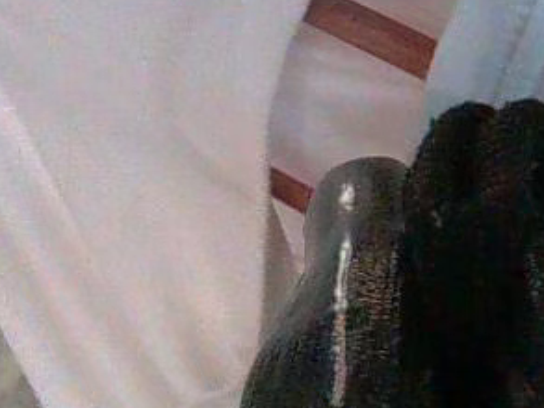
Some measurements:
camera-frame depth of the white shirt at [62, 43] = 159 millimetres
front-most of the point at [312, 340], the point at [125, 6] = The point at [312, 340]
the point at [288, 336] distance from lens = 63 millimetres
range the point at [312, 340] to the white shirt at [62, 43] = 117 millimetres
